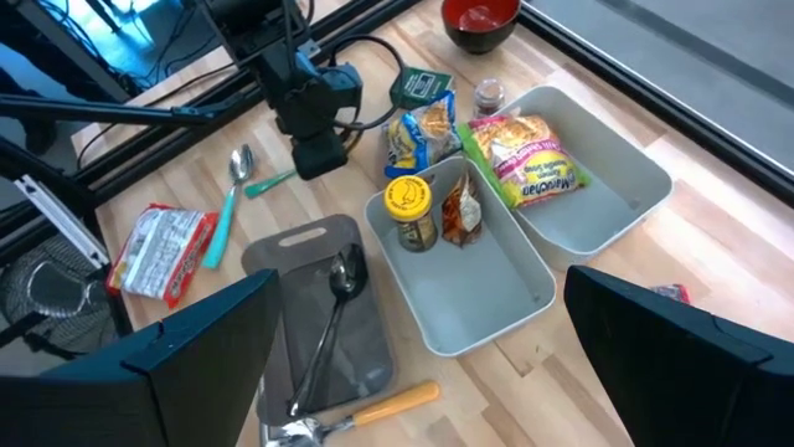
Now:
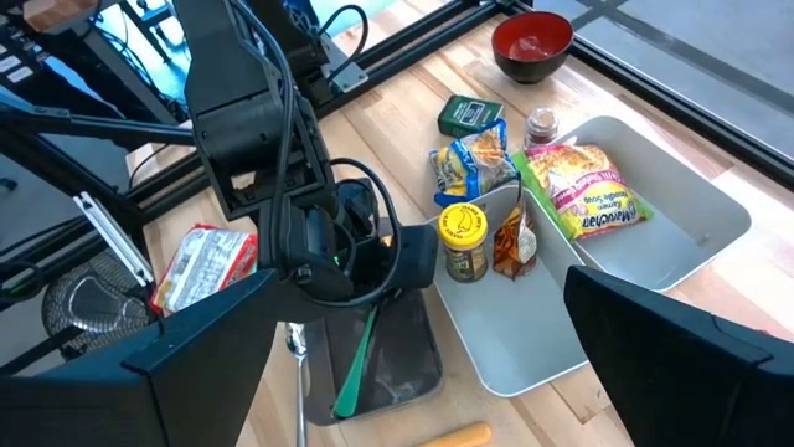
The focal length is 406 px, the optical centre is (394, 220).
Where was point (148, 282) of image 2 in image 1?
[103, 264]
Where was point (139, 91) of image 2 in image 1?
[85, 64]
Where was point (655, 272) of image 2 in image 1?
[591, 236]
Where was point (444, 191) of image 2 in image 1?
[394, 164]
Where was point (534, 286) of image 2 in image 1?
[481, 252]
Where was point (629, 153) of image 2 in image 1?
[569, 122]
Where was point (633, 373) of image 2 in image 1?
on the gripper
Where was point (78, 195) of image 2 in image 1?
[20, 179]
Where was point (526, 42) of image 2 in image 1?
[476, 12]
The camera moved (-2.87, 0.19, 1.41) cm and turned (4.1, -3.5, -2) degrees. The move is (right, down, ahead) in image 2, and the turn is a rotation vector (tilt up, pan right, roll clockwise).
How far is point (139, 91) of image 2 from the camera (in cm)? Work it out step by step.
Same point in image 1: (85, 64)
Lens distortion: small
Without the rotation = (85, 64) rotated by (-4.1, 3.5, 2) degrees = (134, 93)
Disparity in x = 134 - 139 = -5 px, too small to triangulate
Depth by eye: about 151.1 cm
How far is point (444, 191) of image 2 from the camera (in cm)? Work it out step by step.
Same point in image 1: (394, 164)
Lens distortion: small
Without the rotation = (394, 164) rotated by (-4.1, 3.5, 2) degrees = (420, 194)
Disparity in x = 420 - 444 = -24 px
Pixels from centre = 420 - 394 = 26 px
Depth = (focal length * move right - pixels from centre * move ahead) / disparity = (406 * (-2.87) - 26 * 1.41) / (-24) = (-1165.22 - 36.66) / (-24) = -1201.88 / (-24) = 50.1 cm
